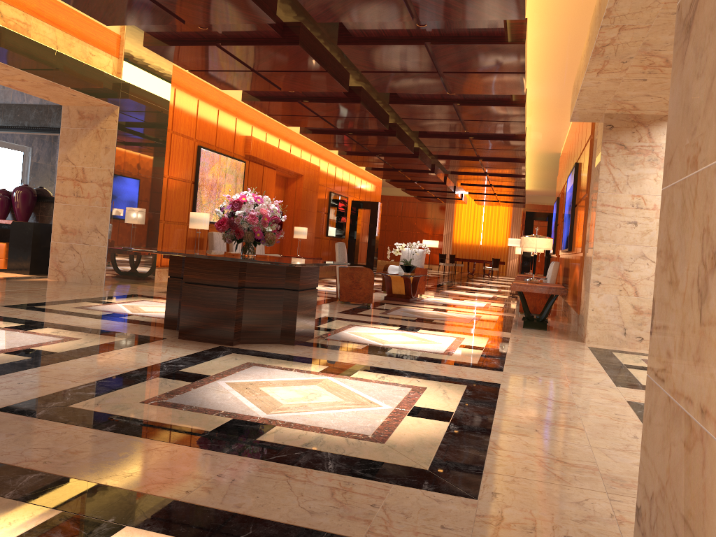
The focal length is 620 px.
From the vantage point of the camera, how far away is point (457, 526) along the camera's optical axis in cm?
213

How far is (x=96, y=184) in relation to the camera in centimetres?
952

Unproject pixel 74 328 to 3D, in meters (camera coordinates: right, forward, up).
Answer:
(-2.48, 5.41, -0.75)

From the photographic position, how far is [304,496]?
7.43 feet

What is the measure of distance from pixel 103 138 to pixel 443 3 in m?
5.98

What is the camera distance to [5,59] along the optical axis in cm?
737

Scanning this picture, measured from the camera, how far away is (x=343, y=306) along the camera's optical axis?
9.31m

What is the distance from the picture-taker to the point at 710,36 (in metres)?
1.56

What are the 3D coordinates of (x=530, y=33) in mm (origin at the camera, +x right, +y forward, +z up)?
(2484, 8930, 3024)

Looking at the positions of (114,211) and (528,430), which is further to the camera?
(114,211)

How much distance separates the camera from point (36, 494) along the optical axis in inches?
82.7

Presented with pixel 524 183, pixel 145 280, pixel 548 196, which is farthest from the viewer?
pixel 548 196

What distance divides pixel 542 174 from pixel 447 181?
4.26m

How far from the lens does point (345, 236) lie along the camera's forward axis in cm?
2167

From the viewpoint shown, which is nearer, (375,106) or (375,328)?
(375,328)

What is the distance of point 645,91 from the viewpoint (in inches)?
248

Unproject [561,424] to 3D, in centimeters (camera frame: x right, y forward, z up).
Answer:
(118, 358, -104)

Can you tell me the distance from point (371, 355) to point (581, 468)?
2.64 m

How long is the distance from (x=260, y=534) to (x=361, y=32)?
6.17m

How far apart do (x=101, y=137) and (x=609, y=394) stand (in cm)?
810

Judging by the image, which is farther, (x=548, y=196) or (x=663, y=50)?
(x=548, y=196)

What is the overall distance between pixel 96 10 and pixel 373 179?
736 inches

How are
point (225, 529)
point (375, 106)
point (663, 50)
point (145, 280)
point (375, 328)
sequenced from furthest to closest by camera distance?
point (375, 106) → point (145, 280) → point (375, 328) → point (663, 50) → point (225, 529)
